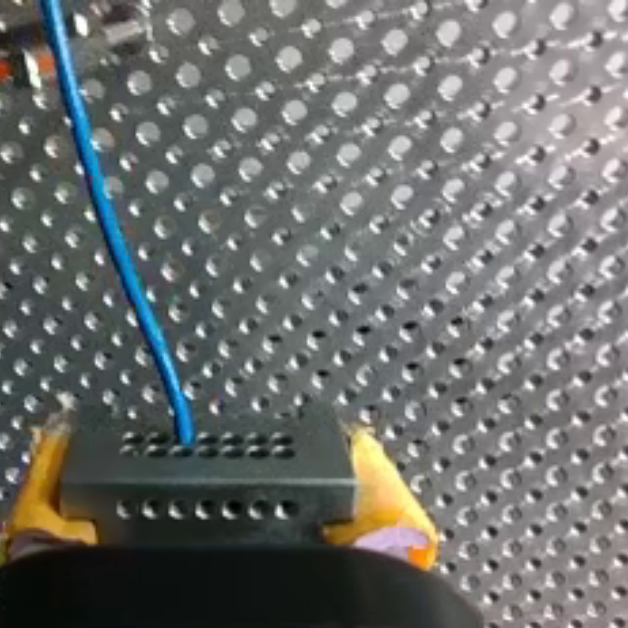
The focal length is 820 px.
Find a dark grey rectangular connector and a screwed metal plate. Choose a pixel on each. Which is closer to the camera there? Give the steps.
Dark grey rectangular connector: pixel (248, 487), depth ≈ 11.3 cm
Screwed metal plate: pixel (441, 183), depth ≈ 33.0 cm
Comparison: 11.3 < 33.0
Answer: dark grey rectangular connector
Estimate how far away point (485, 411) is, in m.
0.369
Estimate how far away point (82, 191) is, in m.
0.352
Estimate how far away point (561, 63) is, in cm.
30.7
